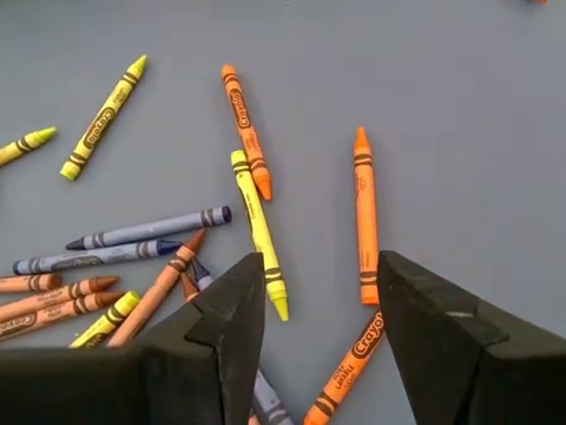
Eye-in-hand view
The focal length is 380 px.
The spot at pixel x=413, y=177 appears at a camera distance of 19.4 centimetres.
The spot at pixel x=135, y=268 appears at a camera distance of 20.0 centimetres.
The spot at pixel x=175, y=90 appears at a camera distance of 23.8 centimetres.
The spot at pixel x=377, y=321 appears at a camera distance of 16.6 centimetres.
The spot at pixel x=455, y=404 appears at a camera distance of 6.8 centimetres.
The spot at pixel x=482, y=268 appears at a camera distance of 17.3 centimetres.
